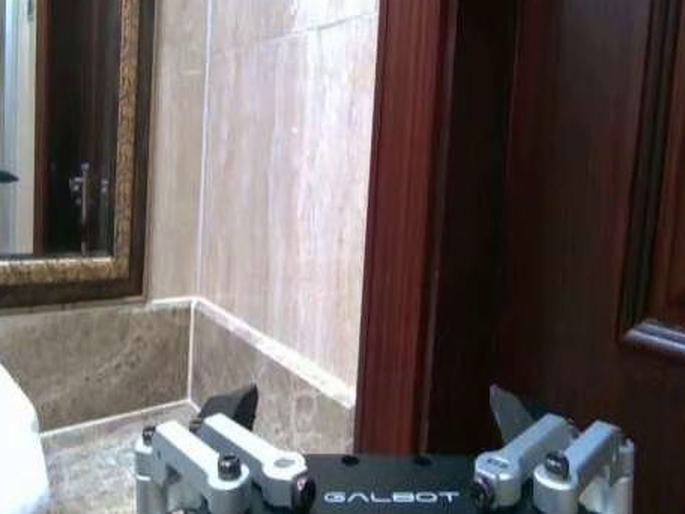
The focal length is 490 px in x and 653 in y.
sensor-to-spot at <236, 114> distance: 655mm
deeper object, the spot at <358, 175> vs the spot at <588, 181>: the spot at <358, 175>
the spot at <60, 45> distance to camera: 1395mm
